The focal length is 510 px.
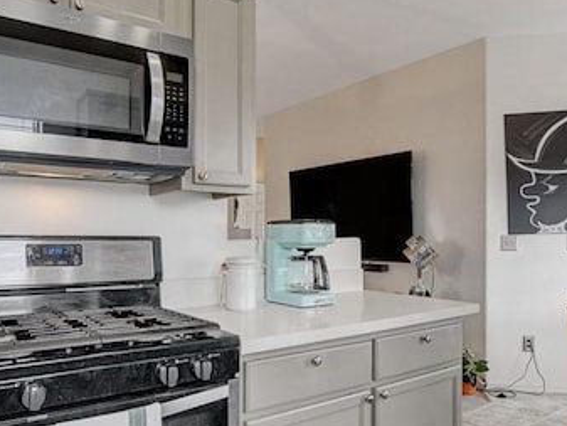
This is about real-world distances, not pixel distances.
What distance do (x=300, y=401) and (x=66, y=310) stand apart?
2.84 ft

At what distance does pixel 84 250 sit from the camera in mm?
1833

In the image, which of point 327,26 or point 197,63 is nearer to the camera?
point 197,63

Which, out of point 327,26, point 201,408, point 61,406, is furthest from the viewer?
point 327,26

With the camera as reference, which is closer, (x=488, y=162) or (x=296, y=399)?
(x=296, y=399)

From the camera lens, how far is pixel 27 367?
3.73ft

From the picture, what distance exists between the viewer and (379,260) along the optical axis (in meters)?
4.96

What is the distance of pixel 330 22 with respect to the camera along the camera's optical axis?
3929mm

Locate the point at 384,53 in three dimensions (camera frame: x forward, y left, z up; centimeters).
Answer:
(455, -88, 140)

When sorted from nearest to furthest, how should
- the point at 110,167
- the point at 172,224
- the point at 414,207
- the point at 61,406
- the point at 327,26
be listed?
the point at 61,406 < the point at 110,167 < the point at 172,224 < the point at 327,26 < the point at 414,207

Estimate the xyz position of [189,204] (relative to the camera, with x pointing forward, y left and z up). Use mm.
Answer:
(2175, 409, 34)

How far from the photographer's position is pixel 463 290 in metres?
4.27

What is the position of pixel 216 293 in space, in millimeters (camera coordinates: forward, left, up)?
(2205, 298, -356)

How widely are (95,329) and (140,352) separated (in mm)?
228

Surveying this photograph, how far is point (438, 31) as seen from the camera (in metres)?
4.08

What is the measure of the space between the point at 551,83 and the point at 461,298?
1.82 metres

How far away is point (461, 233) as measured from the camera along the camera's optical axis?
14.2 ft

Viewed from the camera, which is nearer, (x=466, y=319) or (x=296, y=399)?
(x=296, y=399)

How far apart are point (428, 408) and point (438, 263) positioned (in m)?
2.58

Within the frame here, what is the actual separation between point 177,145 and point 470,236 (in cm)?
316

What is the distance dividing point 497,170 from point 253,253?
8.36 feet

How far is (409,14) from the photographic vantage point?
378 cm

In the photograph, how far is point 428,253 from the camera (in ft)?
14.0
